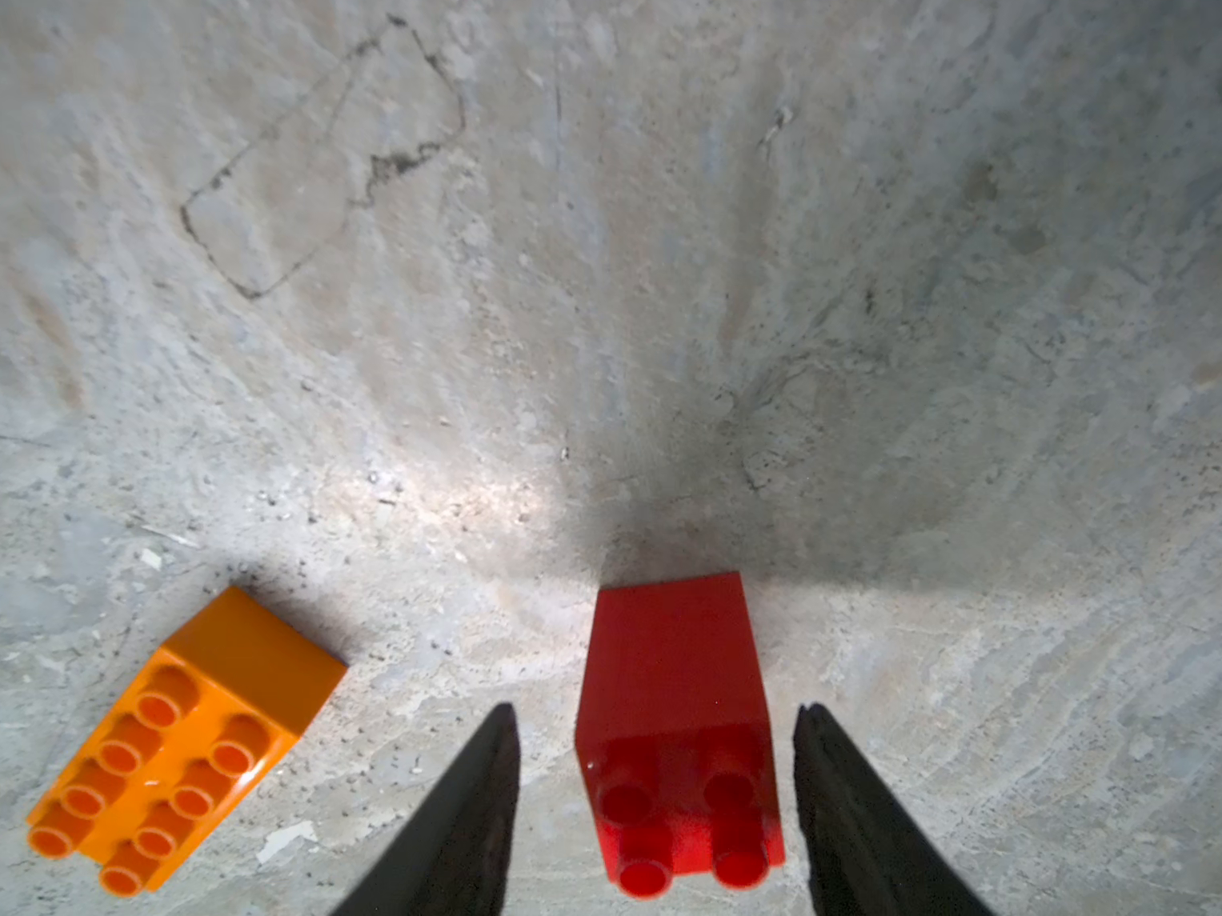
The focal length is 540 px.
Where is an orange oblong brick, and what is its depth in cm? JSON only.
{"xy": [189, 742], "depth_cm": 11.3}
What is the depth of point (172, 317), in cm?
10.4
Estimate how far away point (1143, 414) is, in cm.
10.9
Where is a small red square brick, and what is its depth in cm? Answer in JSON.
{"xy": [679, 724], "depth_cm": 8.5}
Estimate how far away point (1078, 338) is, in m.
0.104
